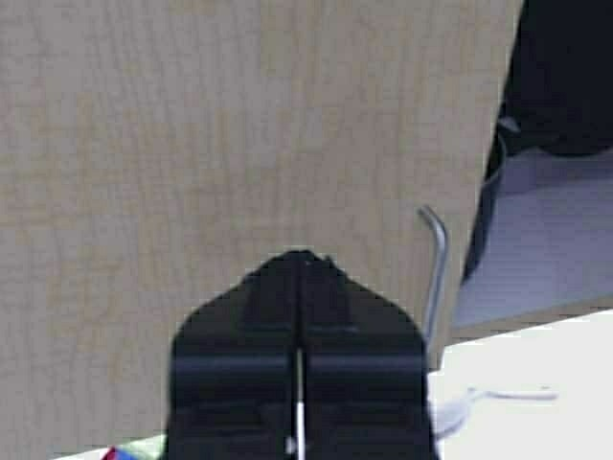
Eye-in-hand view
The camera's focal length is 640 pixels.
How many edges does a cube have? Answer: Twelve edges
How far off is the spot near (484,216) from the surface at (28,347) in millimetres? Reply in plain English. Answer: The estimated distance from the spot near (484,216) to the surface at (28,347) is 326 mm.
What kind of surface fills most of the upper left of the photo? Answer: A light wood-grain surface
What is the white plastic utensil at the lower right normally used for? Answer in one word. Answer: Eating
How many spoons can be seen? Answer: There is one spoon.
